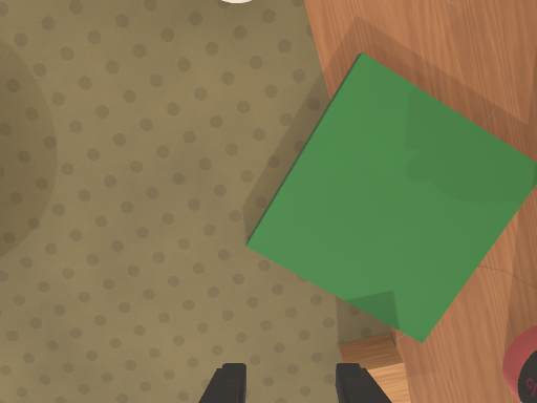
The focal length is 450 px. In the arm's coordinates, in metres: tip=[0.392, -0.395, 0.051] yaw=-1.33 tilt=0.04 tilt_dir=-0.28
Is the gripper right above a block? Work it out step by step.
Block: pixel (380, 364)
Spot straight below the gripper: (277, 255)
Offset right in the image ≈ 0.049 m
Offset up in the image ≈ -0.051 m
Image right, in the arm's axes = (cos(yaw), sin(yaw)) = (cos(-1.33), sin(-1.33)) = (0.238, -0.971)
Image up, in the arm's axes = (-sin(yaw), cos(yaw)) = (0.971, 0.238)
Move = offset right * image right + offset up * image up = 0.049 * (0.238, -0.971) + (-0.051) * (0.971, 0.238) = (-0.038, -0.060) m
Goal = tip + move = (0.392, -0.395) + (-0.038, -0.060) = (0.354, -0.455) m
Distance to move = sqrt((-0.038)^2 + (-0.060)^2) = 0.071 m
Lined up (within 0.02 m)? 0.071 >= 0.02, so no
